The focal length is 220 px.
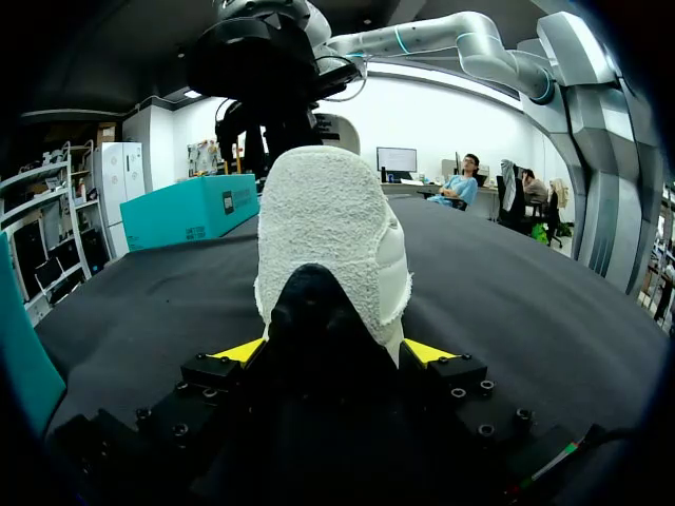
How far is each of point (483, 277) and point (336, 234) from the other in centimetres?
20.8

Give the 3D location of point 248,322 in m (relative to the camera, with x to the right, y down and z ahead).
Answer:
(-0.071, 0.051, 0.167)

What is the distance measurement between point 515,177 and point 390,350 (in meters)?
2.929

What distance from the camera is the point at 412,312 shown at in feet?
0.547

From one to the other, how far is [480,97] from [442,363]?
4.601m

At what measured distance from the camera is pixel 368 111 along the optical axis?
8.935 ft

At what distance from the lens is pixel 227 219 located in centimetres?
48.5

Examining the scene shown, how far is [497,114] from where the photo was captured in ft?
8.591

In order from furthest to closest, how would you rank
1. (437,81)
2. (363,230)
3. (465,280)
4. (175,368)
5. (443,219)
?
(437,81) → (443,219) → (465,280) → (175,368) → (363,230)

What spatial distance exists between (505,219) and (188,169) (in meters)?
4.690

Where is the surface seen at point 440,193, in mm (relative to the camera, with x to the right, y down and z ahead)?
(1174, -734, 2234)

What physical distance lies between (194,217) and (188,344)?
350 mm

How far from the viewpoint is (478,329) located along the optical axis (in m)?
0.135

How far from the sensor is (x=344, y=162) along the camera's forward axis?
0.084m

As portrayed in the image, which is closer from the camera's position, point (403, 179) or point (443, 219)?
point (443, 219)

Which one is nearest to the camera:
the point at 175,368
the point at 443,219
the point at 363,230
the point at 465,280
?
the point at 363,230

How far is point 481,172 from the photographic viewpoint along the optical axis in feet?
9.355

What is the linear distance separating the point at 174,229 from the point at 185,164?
3.537 metres

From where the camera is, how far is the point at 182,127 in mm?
2574

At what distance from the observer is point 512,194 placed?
192.7 centimetres

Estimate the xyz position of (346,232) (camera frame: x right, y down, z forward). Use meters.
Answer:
(0.004, -0.010, 0.084)

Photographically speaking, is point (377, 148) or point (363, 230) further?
point (377, 148)

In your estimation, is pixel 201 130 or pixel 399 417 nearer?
pixel 399 417
